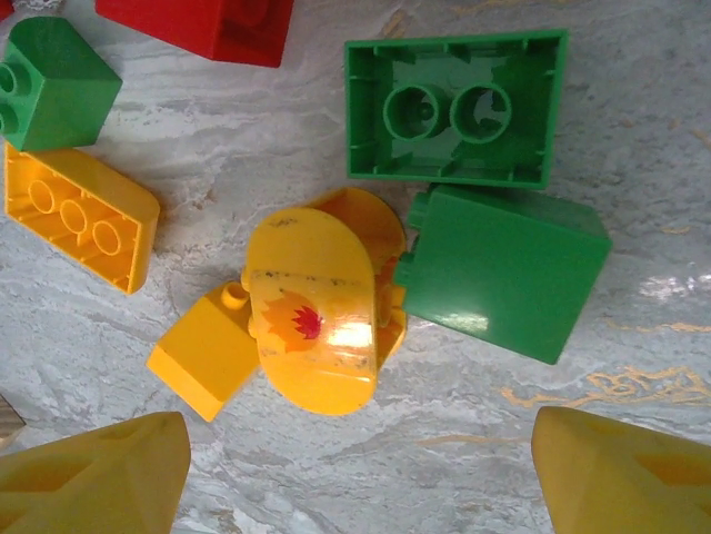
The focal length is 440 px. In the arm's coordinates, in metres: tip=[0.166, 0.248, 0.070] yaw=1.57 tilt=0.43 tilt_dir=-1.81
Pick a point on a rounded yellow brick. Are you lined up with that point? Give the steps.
Rounded yellow brick: pixel (318, 316)
Going straight down, the gripper lands at: (430, 321)
Error right in the image: about -0.022 m
Error up in the image: about 0.013 m
Image right, in the arm's axes = (cos(yaw), sin(yaw)) = (cos(1.57), sin(1.57)) = (0.001, 1.000)
Image up, in the arm's axes = (-sin(yaw), cos(yaw)) = (-1.000, 0.001)
Move = error right * image right + error up * image up = -0.022 * (0.001, 1.000) + 0.013 * (-1.000, 0.001) = (-0.013, -0.022) m
New position = tip + move = (0.166, 0.248) + (-0.013, -0.022) = (0.153, 0.226) m
Distance to move = sqrt((-0.013)^2 + (-0.022)^2) = 0.026 m
Lined up (within 0.02 m)? 0.026 >= 0.02, so no
